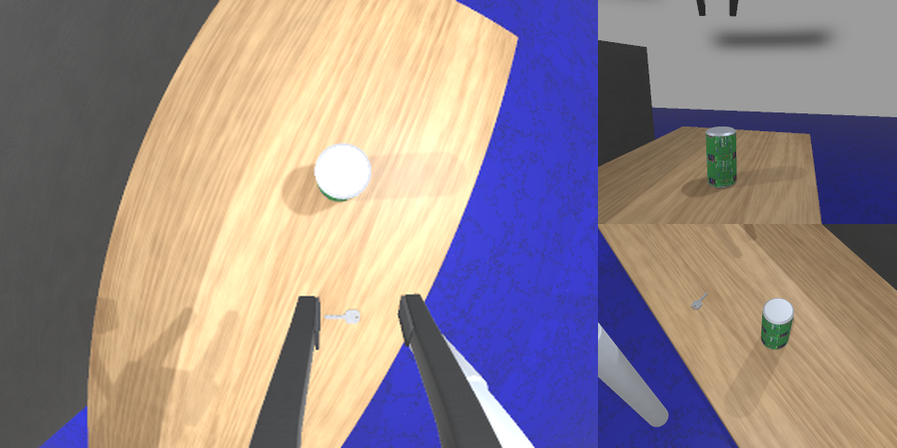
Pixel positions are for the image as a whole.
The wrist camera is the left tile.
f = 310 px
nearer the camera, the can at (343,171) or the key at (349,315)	the can
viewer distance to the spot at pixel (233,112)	48.0 centimetres
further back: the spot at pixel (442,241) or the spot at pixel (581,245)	the spot at pixel (581,245)
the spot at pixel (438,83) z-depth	44.7 centimetres
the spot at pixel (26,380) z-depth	48.3 centimetres
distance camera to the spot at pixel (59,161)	47.3 centimetres
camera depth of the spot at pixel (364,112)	46.1 centimetres
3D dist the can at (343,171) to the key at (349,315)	24.4 centimetres
